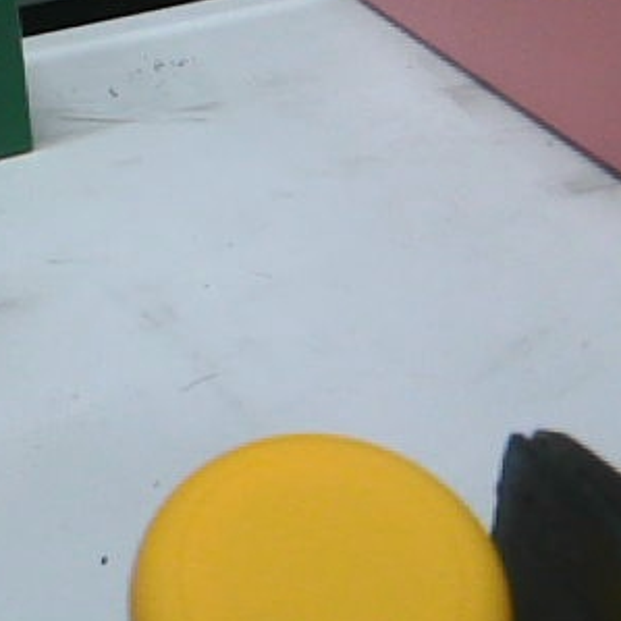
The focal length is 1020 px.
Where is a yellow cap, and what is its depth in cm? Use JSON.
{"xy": [325, 603], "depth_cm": 9.7}
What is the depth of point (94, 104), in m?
0.31
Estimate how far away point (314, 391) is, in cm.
22.3
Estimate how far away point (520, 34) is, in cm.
29.9
